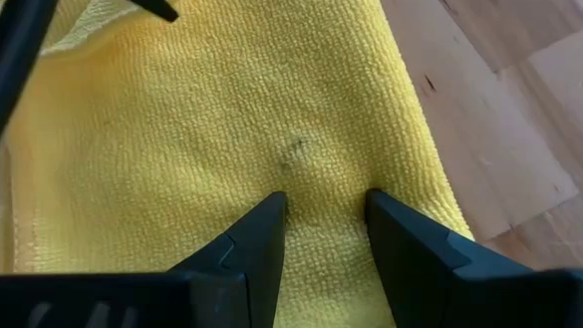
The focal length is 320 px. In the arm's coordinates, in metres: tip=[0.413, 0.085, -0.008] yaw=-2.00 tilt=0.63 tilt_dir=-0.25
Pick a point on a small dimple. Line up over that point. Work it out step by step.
Small dimple: at (294, 154)
Going straight down, the gripper lands at: (330, 205)
Gap right in the image ≈ -0.012 m
Gap up in the image ≈ 0.016 m
Image right, in the arm's axes = (cos(yaw), sin(yaw)) = (cos(-2.00), sin(-2.00)) = (-0.416, -0.909)
Image up, in the arm's axes = (-sin(yaw), cos(yaw)) = (0.909, -0.416)
Move = gap right × image right + gap up × image up = -0.012 × (-0.416, -0.909) + 0.016 × (0.909, -0.416) = (0.020, 0.004) m
Goal = tip + move = (0.413, 0.085) + (0.020, 0.004) = (0.433, 0.089) m
Length of the move = √(0.020² + 0.004²) = 0.02040 m
Lined up before moving (within 0.02 m)? 0.02040 ≥ 0.02, so no
